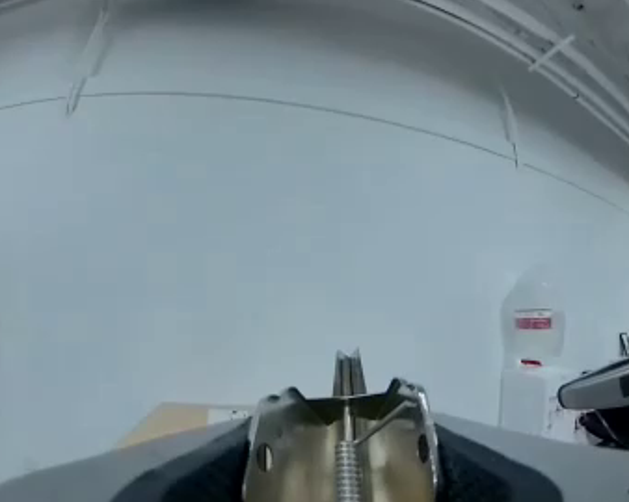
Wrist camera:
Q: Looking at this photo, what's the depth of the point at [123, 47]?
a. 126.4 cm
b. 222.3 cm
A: a.
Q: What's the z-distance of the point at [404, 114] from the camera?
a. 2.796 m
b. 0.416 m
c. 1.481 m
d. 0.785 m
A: c.
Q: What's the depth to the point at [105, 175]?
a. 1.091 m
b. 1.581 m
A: a.
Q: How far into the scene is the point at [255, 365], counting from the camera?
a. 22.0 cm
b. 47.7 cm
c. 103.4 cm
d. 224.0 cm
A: c.
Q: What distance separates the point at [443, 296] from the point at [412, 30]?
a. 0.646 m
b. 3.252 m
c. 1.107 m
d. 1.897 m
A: d.
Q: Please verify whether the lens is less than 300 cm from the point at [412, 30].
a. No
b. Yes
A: b.
